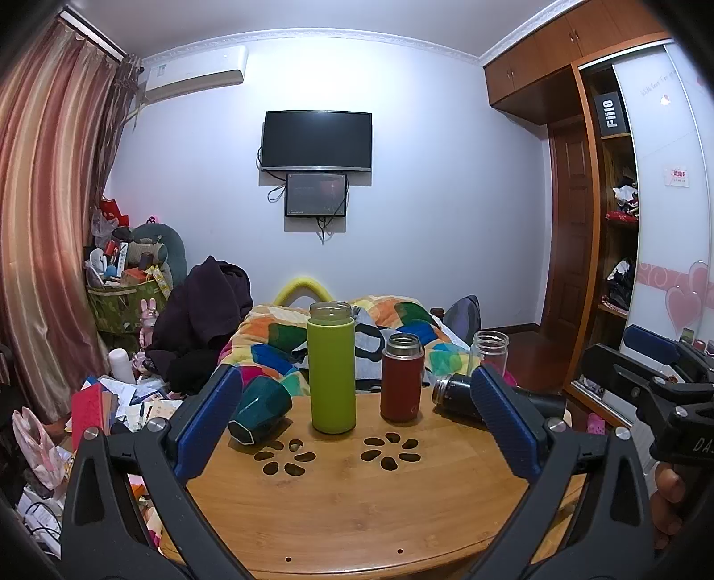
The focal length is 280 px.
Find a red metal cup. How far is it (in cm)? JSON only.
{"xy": [402, 357], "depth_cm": 36.2}
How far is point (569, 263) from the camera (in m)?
1.874
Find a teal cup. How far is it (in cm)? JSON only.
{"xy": [266, 401], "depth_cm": 32.8}
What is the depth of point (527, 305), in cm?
226.8
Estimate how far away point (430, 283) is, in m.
2.041
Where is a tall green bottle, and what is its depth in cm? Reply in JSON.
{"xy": [330, 325], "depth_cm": 32.8}
